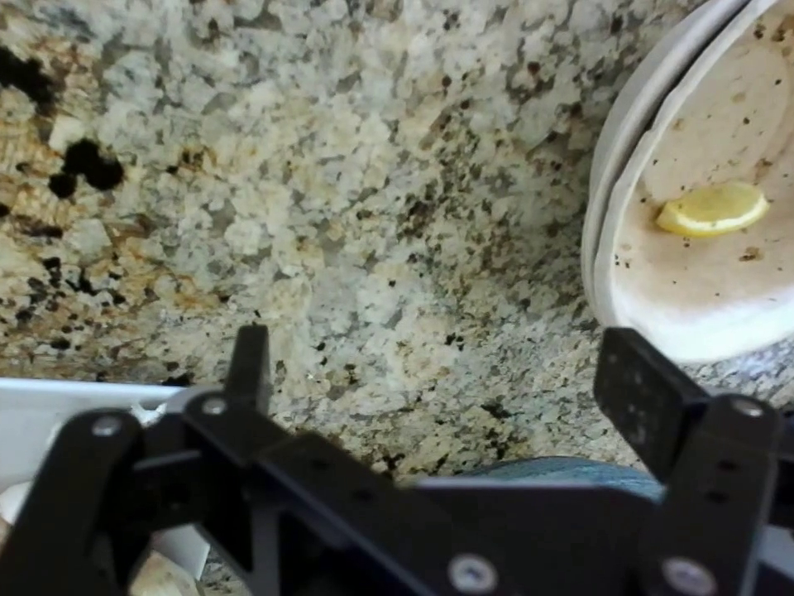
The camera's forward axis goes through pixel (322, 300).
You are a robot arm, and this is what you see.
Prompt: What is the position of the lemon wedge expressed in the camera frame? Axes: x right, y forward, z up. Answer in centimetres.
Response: (20.5, 31.6, 4.7)

